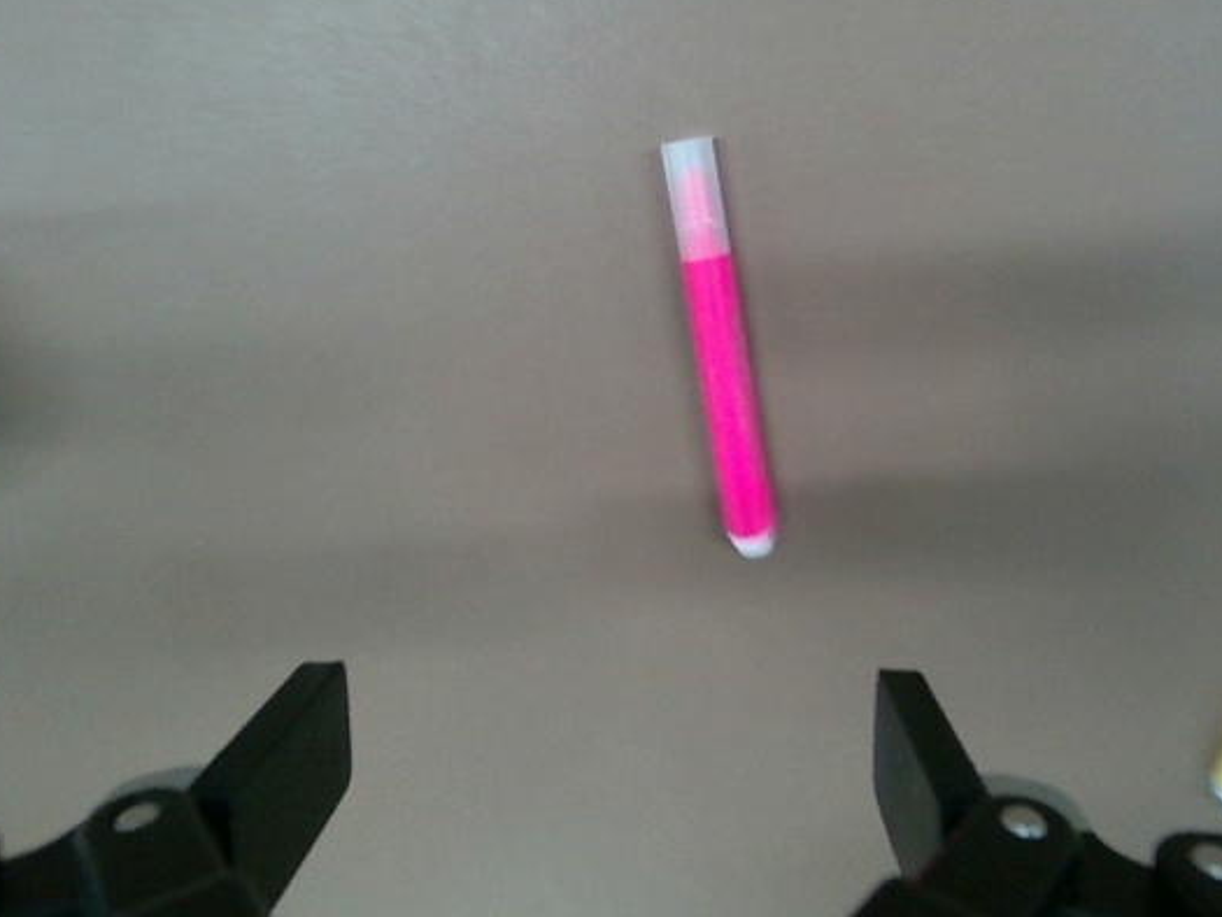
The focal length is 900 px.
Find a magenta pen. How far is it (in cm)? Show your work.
Position in the image: (718, 345)
Edges: (685, 141), (757, 557)
Size in pixels = √((757 − 685)² + (557 − 141)²) = 422 px
Physical size ≈ 13.2 cm
Distance from the camera = focal length × physical size / size in pixels = 900 × 13.2 / 422 = 28.2 cm
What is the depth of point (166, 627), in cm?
31.9
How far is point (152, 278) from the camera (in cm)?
29.0
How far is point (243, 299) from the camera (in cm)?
28.9
